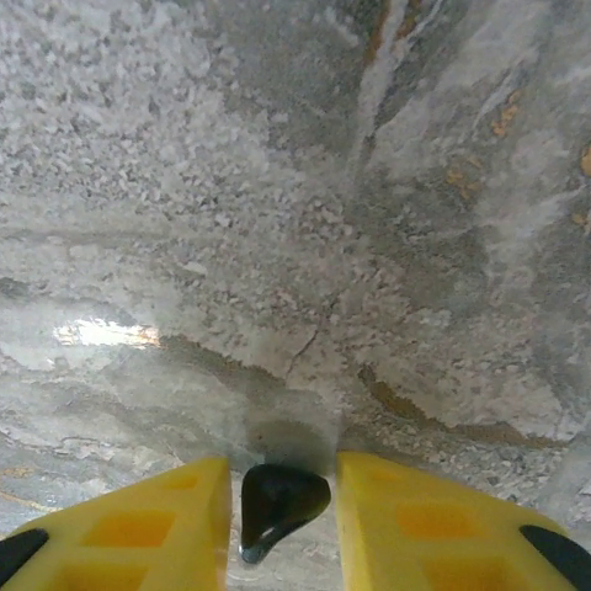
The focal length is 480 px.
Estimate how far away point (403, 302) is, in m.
0.076
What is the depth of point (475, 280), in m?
0.073
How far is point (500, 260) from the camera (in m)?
0.071
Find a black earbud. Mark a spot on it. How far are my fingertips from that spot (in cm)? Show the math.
Where the fingertips would meet: pixel (284, 478), depth ≈ 9.3 cm
Black earbud: pixel (280, 499), depth ≈ 8.8 cm
Forward = object depth - fingertip depth = 8.8 - 9.3 = -0.5 cm
Right of the fingertips ≈ -0.1 cm
Down from the fingertips ≈ 0.2 cm
Total distance = sqrt(forward^2 + right^2 + down^2) = sqrt((-0.5)^2 + (-0.1)^2 + 0.2^2) = 0.5 cm
